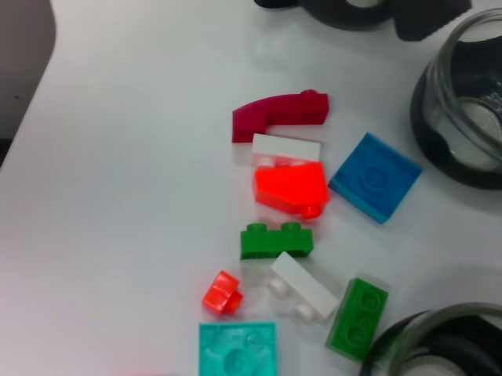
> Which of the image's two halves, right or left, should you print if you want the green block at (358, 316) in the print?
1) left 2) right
2
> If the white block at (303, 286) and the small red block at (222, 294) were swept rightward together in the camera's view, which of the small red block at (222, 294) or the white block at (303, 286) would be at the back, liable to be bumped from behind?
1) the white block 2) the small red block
2
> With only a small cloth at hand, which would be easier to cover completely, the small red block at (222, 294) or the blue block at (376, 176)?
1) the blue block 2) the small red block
2
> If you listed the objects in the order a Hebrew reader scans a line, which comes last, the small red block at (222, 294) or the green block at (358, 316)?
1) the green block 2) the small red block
2
